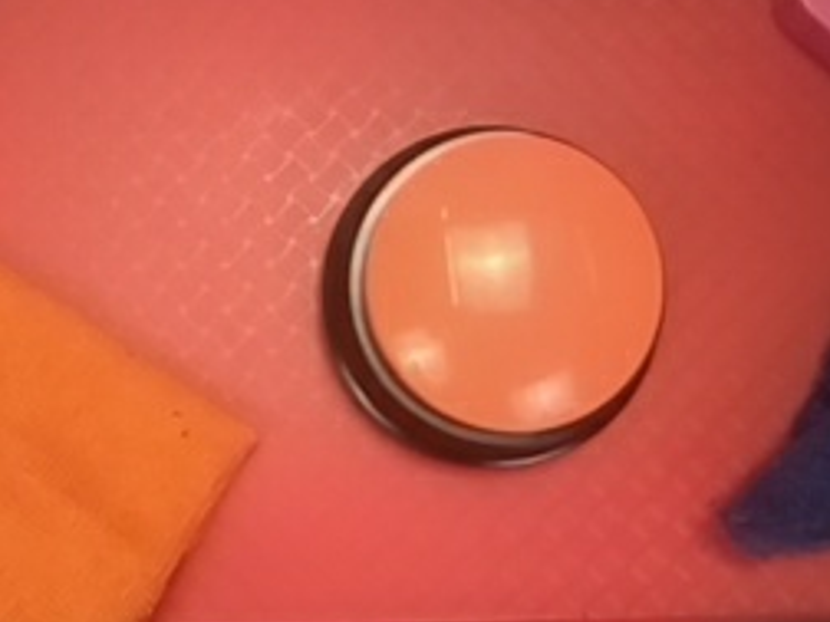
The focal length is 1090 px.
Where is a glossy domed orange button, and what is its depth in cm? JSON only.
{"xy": [508, 291], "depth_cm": 25.5}
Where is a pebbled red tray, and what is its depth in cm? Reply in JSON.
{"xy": [212, 8], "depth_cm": 29.1}
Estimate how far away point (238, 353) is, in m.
0.286
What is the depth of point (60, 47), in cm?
29.0
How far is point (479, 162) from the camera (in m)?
0.258
